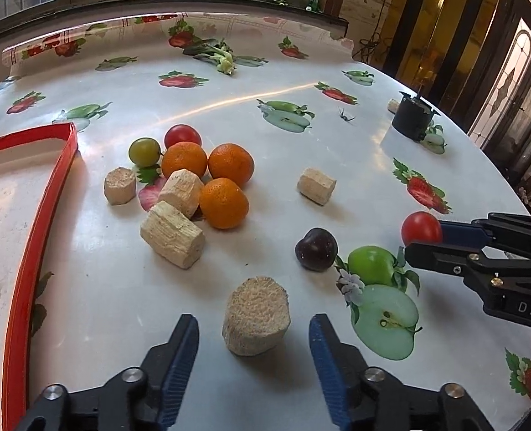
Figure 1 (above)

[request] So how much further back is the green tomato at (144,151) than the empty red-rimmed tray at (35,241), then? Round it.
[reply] That's about 9 cm.
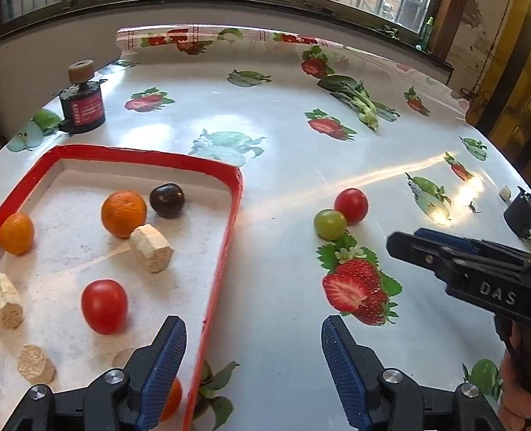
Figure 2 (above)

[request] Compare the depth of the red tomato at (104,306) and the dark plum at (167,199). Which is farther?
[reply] The dark plum sits farther back.
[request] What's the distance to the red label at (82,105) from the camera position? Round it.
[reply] It's 28 cm away.
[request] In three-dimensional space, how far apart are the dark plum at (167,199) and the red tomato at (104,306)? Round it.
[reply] About 10 cm, straight-line.
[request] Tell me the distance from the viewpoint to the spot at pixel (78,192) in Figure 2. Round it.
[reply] 23 cm, roughly.
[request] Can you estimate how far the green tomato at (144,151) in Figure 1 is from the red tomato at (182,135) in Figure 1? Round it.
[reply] They're about 3 cm apart.
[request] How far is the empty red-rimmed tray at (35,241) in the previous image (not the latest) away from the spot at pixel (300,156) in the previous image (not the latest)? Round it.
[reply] It's about 24 cm.
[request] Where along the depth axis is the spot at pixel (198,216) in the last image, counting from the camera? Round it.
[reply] The camera is 23 cm from the spot at pixel (198,216) in the last image.
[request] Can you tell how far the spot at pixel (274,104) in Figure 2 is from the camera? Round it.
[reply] Close to 41 cm.
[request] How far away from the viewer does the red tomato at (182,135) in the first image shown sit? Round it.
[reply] Depth: 23 cm.
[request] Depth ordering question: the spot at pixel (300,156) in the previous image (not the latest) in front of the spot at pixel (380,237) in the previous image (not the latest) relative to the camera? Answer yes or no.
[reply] no
